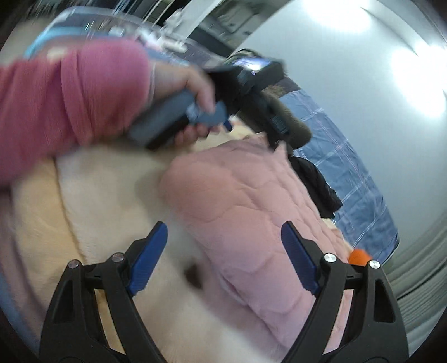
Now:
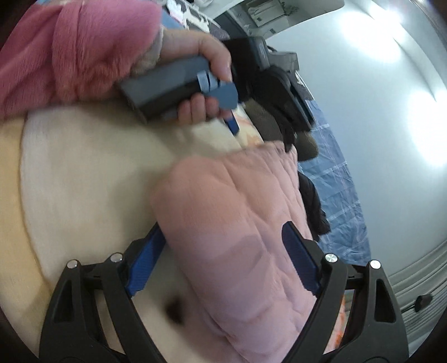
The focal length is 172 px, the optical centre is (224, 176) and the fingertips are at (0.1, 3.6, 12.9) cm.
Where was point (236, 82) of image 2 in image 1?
[223, 97]
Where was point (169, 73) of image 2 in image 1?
[162, 112]
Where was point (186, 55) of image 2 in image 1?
[175, 92]
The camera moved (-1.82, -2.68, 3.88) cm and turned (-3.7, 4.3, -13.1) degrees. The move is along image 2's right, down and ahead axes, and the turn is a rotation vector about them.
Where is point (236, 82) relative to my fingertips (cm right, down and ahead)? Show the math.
Same point in image 1: (223, 97)
Lens distortion: too large to triangulate
Estimated depth ~ 18.5 cm
Right of the camera ~ 1.5 cm
Down from the camera ~ -11.3 cm
Offset = (right, down, depth) - fingertips = (1.5, -11.3, 18.5) - (0.1, 3.6, 12.9) = (1.4, -14.9, 5.6) cm
Is that point where the fingertips would close? no
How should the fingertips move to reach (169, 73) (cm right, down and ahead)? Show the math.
Same point in image 1: (162, 112)
Lens distortion: too large to triangulate
Estimated depth ~ 12.1 cm
Right of the camera ~ -4.6 cm
Down from the camera ~ -8.7 cm
Offset = (right, down, depth) - fingertips = (-4.6, -8.7, 12.1) - (0.1, 3.6, 12.9) = (-4.7, -12.3, -0.8) cm
Is that point where the fingertips would close? no
